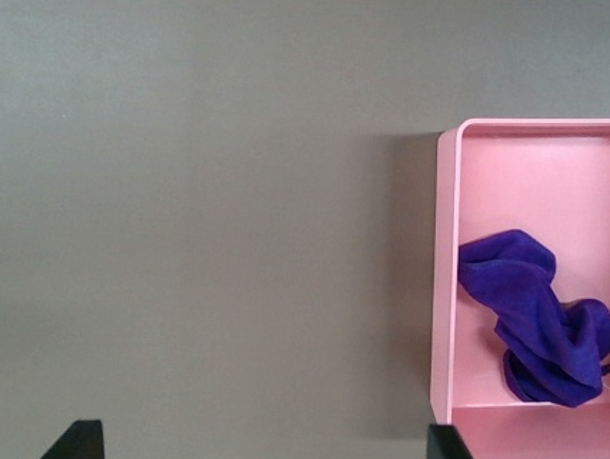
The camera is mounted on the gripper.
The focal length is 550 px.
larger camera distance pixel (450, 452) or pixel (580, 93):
pixel (580, 93)
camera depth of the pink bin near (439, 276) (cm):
55.1
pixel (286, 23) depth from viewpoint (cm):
53.9
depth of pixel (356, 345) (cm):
59.5
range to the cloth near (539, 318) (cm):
53.2
